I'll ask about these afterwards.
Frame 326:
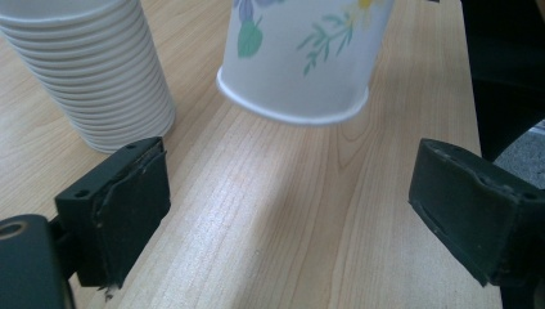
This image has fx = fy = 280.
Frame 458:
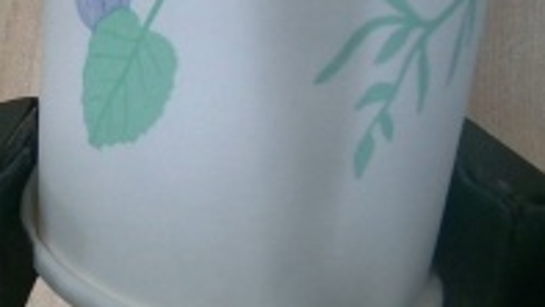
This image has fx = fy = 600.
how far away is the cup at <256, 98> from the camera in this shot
~5.9 centimeters

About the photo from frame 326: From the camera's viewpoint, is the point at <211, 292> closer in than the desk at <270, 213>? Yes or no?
yes

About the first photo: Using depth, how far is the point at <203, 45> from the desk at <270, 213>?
~20.6 centimeters

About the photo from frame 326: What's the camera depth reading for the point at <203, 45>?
~29.6 centimeters

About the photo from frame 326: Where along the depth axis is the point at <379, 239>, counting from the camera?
~17.1 centimeters

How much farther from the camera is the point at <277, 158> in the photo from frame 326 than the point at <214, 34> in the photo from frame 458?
15.0 centimeters

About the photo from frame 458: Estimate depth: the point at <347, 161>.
~6.3 centimeters

